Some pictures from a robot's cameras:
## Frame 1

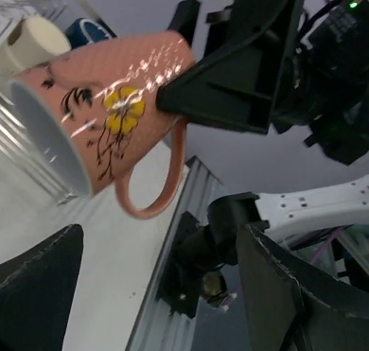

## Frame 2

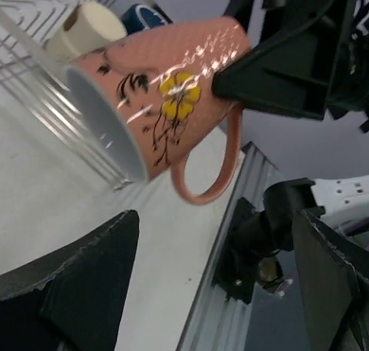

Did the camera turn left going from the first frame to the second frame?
Yes
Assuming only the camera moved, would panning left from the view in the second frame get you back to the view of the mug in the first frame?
No
